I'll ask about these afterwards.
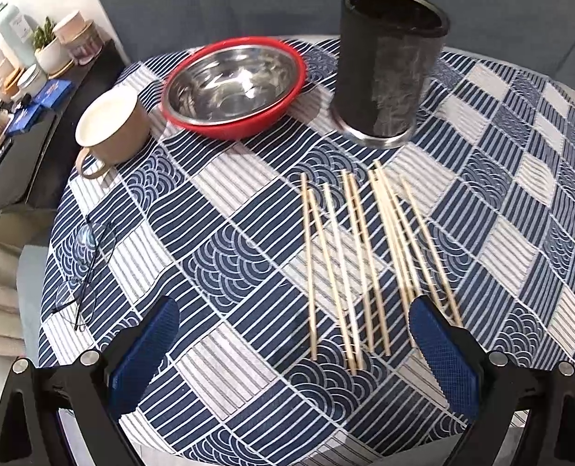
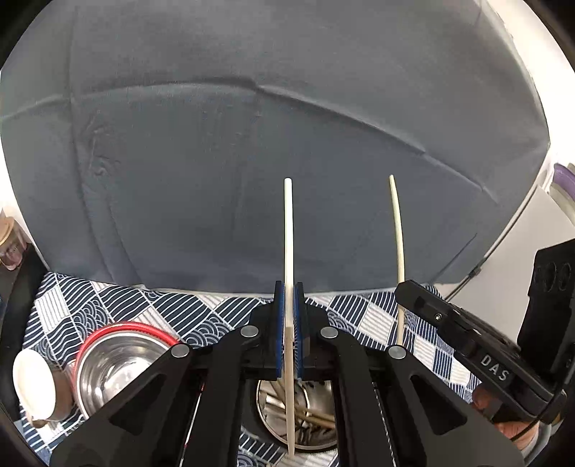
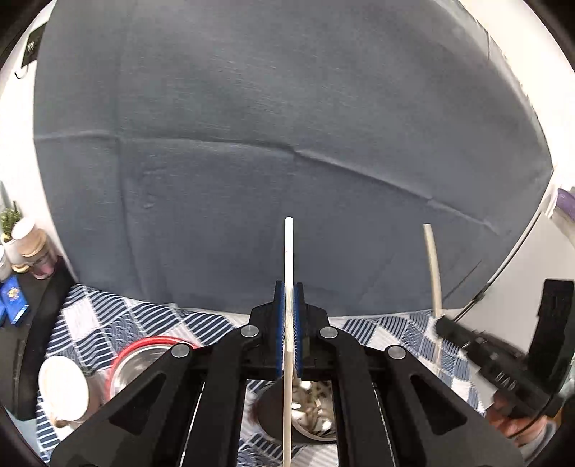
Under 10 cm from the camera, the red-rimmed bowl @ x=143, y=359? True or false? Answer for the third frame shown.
false
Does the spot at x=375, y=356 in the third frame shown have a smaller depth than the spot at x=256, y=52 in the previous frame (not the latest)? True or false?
true
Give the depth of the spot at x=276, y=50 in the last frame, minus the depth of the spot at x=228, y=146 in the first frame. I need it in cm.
-18.4 cm
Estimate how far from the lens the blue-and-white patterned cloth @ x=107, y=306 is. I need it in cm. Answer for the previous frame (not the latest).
25.8 cm
